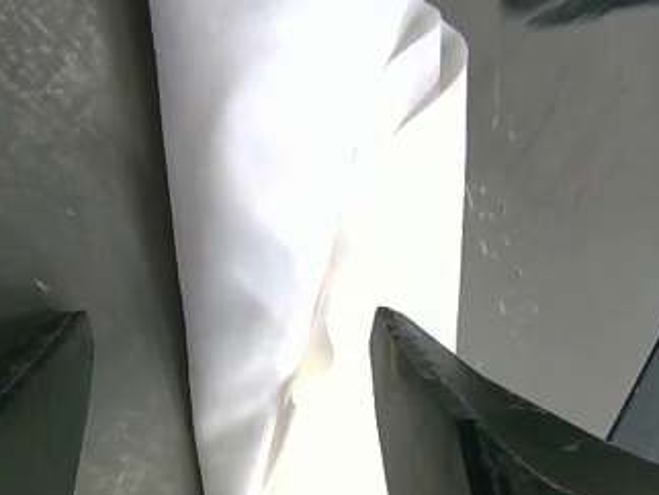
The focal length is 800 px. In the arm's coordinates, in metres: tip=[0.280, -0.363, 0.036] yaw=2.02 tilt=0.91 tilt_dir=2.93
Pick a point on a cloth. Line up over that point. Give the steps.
Cloth: pixel (308, 76)
Going straight down, the gripper lands at: (187, 317)
Offset right in the picture ≈ 0.016 m
Offset up in the picture ≈ 0.047 m
Picture right, in the arm's axes = (cos(yaw), sin(yaw)) = (cos(2.02), sin(2.02)) = (-0.434, 0.901)
Picture up, in the arm's axes = (-sin(yaw), cos(yaw)) = (-0.901, -0.434)
Move = offset right × picture right + offset up × picture up = 0.016 × (-0.434, 0.901) + 0.047 × (-0.901, -0.434) = (-0.049, -0.006) m
Target = tip + move = (0.280, -0.363) + (-0.049, -0.006) = (0.231, -0.369) m
Distance to move = √((-0.049)² + (-0.006)²) = 0.049 m
Already lined up (within 0.02 m)? 0.049 ≥ 0.02, so no
